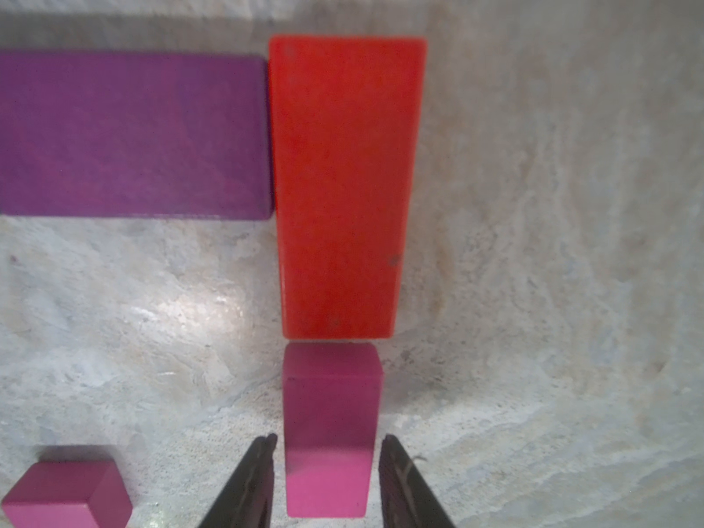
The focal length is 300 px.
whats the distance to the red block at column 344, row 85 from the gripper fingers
93 mm
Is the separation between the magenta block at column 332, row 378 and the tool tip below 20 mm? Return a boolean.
false
